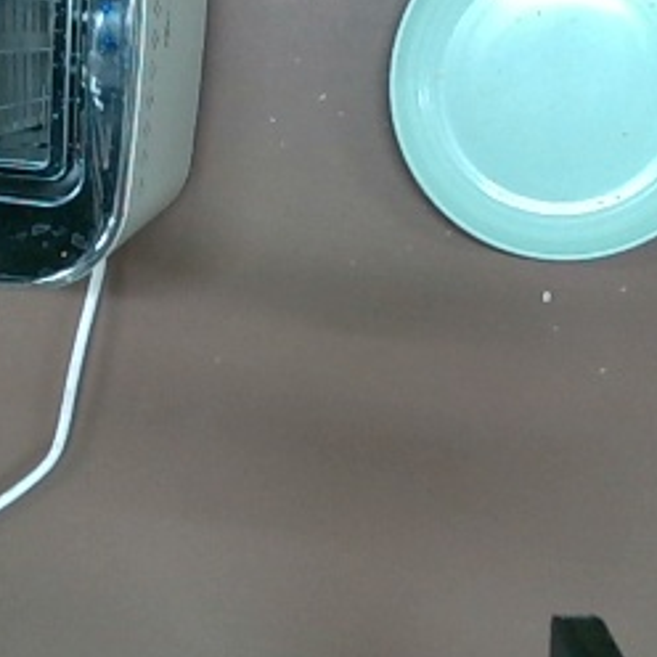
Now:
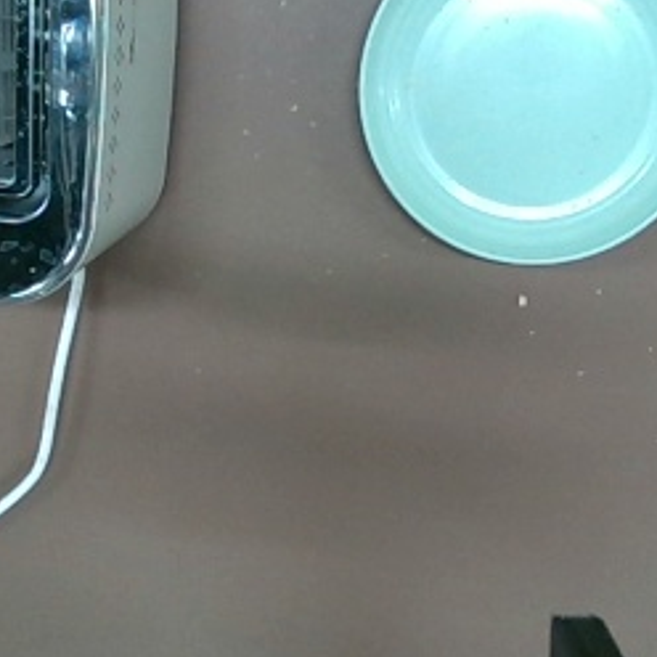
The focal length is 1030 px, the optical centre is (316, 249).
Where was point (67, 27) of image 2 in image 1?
[106, 9]
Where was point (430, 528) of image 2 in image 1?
[446, 522]
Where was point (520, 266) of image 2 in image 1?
[546, 261]
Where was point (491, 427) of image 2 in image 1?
[511, 423]
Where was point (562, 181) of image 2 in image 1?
[591, 177]
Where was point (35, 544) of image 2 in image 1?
[49, 529]
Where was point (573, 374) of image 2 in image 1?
[595, 371]
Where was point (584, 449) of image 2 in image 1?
[603, 446]
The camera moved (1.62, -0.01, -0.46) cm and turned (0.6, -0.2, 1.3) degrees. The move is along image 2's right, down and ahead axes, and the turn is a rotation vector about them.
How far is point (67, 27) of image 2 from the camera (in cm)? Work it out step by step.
In image 1: (106, 9)
Lens distortion: small
Without the rotation = (106, 9) rotated by (-0.6, 0.2, -1.3) degrees = (105, 25)
Shift in x = 105 − 67 = 38 px
Pixels from centre = 105 − 316 = -211 px
Depth = (focal length × move right − pixels from centre × move ahead) / shift = (1030 × 1.62 − (-211) × (-0.46)) / 38 = (1668.6 − 97.06) / 38 = 1571.54 / 38 = 41.4 cm
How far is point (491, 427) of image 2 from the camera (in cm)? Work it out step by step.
In image 1: (511, 423)
Lens distortion: small
Without the rotation = (511, 423) rotated by (-0.6, 0.2, -1.3) degrees = (519, 430)
Shift in x = 519 − 491 = 28 px
Pixels from centre = 519 − 316 = 203 px
Depth = (focal length × move right − pixels from centre × move ahead) / shift = (1030 × 1.62 − 203 × (-0.46)) / 28 = (1668.6 − (-93.38)) / 28 = 1761.98 / 28 = 62.9 cm
